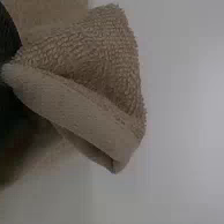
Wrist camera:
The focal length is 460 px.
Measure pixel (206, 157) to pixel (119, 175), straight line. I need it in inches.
3.2 in

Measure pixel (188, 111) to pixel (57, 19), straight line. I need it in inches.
5.2 in

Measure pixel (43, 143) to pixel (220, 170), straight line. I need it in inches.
6.2 in

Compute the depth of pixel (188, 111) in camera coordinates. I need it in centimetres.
Around 38.5 cm.

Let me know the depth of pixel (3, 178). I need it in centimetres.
Approximately 28.1 cm.

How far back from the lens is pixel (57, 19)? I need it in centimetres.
Depth: 34.3 cm.

